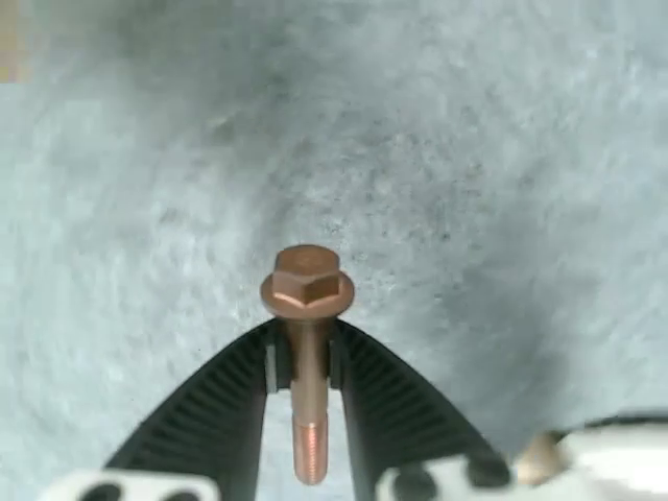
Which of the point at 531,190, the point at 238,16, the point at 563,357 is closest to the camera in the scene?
the point at 238,16

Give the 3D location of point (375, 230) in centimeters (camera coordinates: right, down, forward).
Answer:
(1.7, -0.8, 18.8)

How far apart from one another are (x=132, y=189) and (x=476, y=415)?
7.08 inches

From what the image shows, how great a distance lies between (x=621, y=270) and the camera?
19.2 cm

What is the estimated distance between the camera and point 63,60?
0.165 m

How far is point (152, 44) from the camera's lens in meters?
0.162

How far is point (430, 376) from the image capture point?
213 mm

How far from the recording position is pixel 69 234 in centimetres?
19.0

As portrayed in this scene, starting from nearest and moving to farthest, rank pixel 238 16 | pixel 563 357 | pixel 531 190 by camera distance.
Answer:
pixel 238 16, pixel 531 190, pixel 563 357

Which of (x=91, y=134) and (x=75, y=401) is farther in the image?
(x=75, y=401)

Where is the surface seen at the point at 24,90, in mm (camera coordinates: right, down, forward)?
(-110, -58, 169)

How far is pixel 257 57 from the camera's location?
163 mm

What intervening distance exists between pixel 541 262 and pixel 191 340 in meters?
0.152

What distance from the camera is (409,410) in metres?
0.092

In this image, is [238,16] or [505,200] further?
[505,200]

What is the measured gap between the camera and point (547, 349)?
0.677ft

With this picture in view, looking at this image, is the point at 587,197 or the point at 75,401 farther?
the point at 75,401

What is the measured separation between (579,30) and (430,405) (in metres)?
0.139

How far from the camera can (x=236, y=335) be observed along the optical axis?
0.681 feet

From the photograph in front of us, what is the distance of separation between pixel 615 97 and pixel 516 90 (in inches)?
1.39

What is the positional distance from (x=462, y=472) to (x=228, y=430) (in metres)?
0.043

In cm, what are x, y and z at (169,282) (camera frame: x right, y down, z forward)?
(-6.8, 1.3, 19.8)

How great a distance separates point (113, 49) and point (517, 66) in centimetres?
14.0
